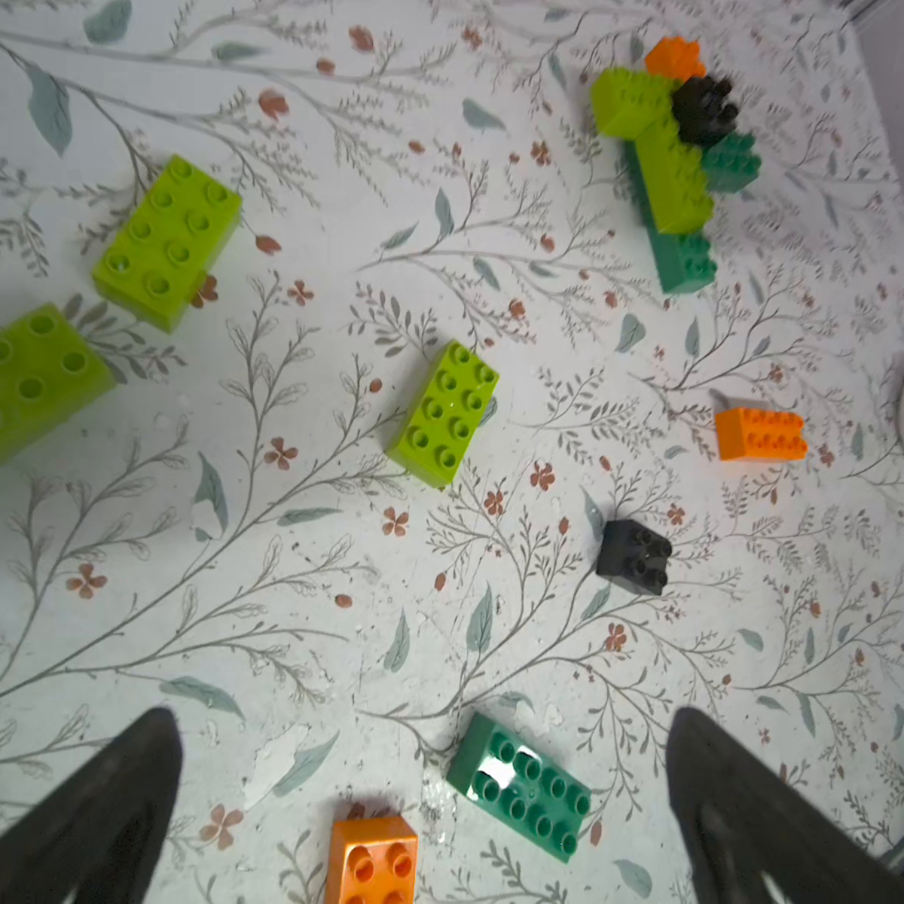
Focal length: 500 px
1. Is the horizontal gap from the small black square plastic brick at (633, 557) to the right edge bigger than half the image width?
A. yes B. no
B. no
2. Would a coin placed midway between the small black square plastic brick at (633, 557) and the lime green brick at (1, 393) be on the right of the lime green brick at (1, 393) in the photo?
A. no B. yes
B. yes
